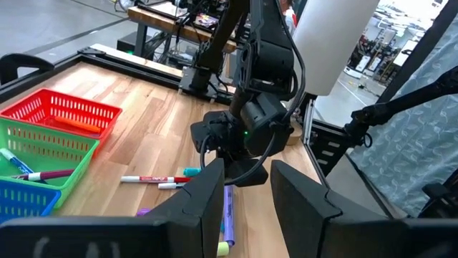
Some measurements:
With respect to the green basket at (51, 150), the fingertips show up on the right side of the frame.
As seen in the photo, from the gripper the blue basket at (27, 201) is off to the left.
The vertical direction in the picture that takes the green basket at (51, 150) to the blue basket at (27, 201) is down.
